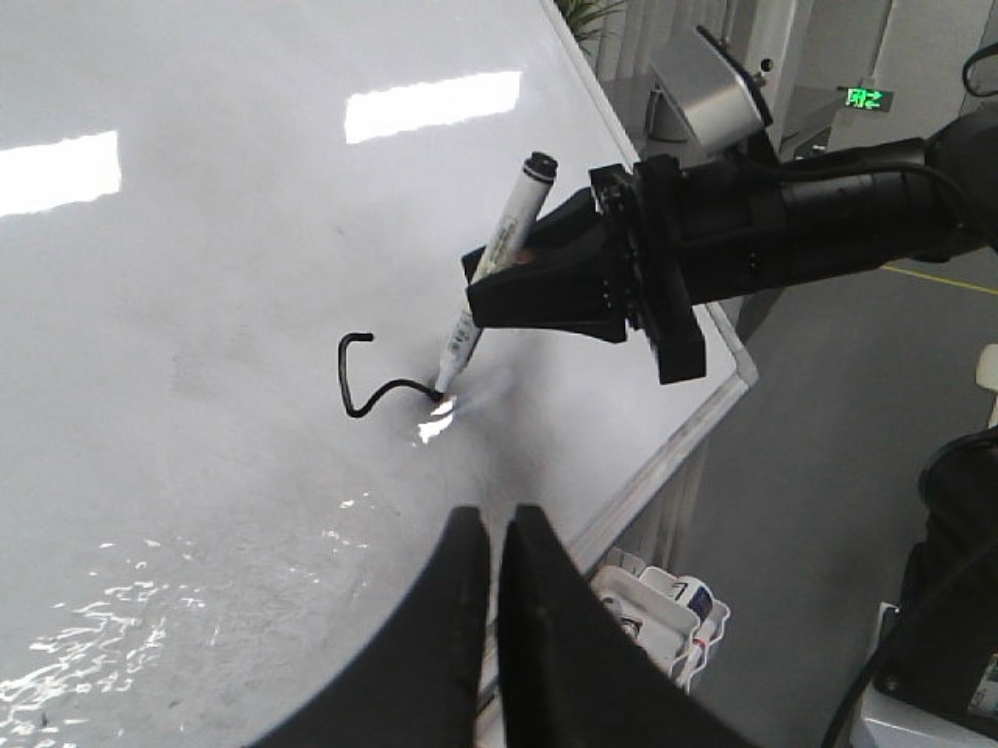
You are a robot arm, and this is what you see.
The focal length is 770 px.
What planar move lines the claw up with the white marker at 535,183, no forward motion? Use cm.
=> 1.9 centimeters right; 2.1 centimeters up
What is the remaining forward travel for the fingers to reach the white marker at 535,183? Use cm.
=> about 23.2 centimeters
